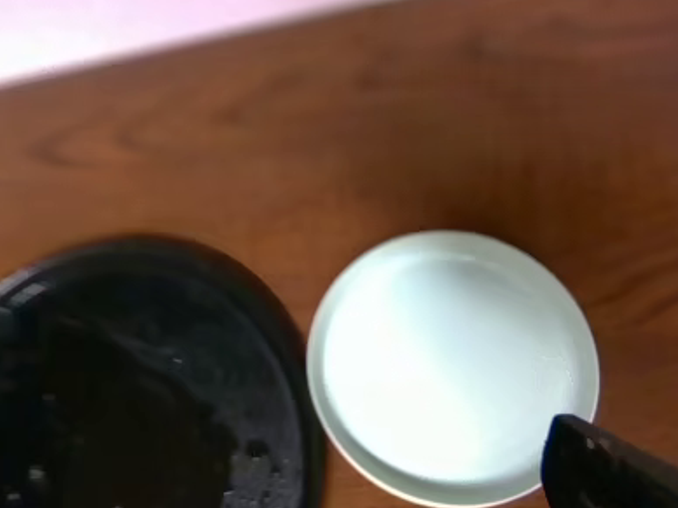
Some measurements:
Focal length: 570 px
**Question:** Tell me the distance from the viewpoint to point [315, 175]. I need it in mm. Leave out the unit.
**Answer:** 509

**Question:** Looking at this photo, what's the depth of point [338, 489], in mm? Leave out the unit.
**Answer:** 403

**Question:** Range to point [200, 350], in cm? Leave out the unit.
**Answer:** 44.7

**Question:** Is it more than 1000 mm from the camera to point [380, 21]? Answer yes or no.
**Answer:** No

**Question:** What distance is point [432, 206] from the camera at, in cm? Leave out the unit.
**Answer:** 48.6

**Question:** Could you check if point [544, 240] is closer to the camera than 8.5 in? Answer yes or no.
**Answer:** No

